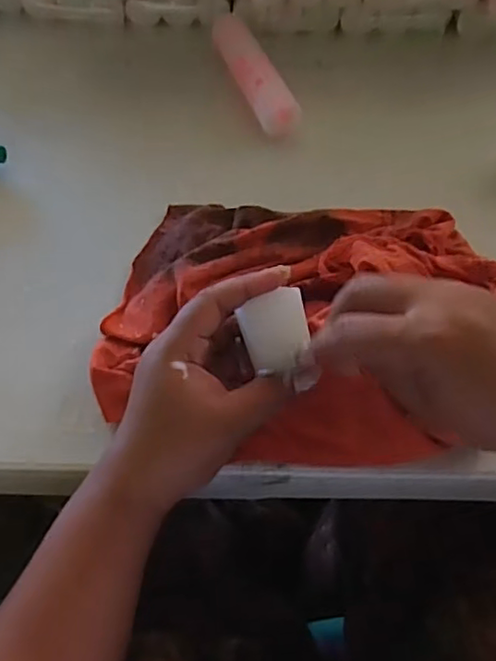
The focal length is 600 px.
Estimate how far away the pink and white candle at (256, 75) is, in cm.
52.6
